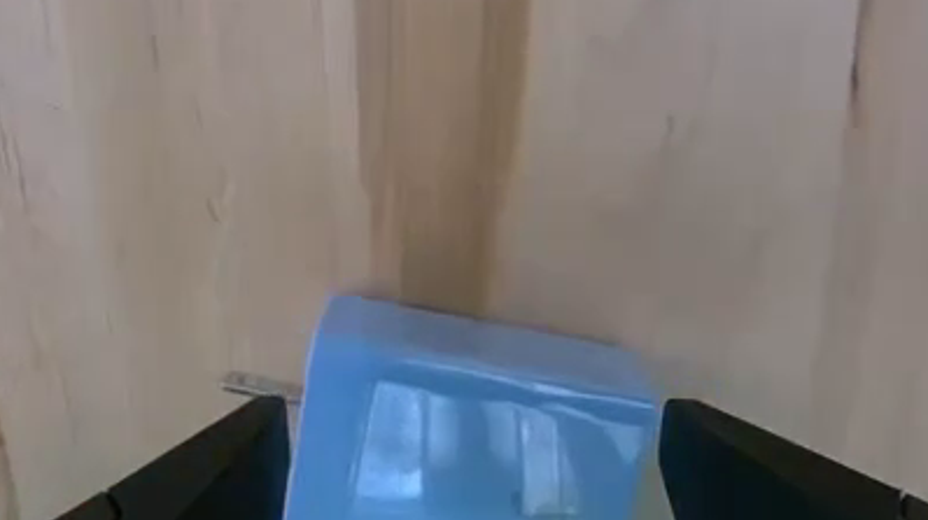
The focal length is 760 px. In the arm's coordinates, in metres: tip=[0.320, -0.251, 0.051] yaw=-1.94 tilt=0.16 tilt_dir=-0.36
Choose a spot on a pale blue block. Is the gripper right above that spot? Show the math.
Pale blue block: pixel (467, 458)
Spot straight below the gripper: (463, 398)
Gap right in the image ≈ 0.000 m
Gap up in the image ≈ -0.012 m
Image right, in the arm's axes = (cos(yaw), sin(yaw)) = (cos(-1.94), sin(-1.94)) = (-0.361, -0.933)
Image up, in the arm's axes = (-sin(yaw), cos(yaw)) = (0.933, -0.361)
Move = gap right · image right + gap up · image up = 0.000 · (-0.361, -0.933) + (-0.012) · (0.933, -0.361) = (-0.011, 0.004) m
New position = tip + move = (0.320, -0.251) + (-0.011, 0.004) = (0.309, -0.247) m
Length of the move = √((-0.011)² + 0.004²) = 0.012 m
Lined up (within 0.02 m)? 0.012 < 0.02, so yes
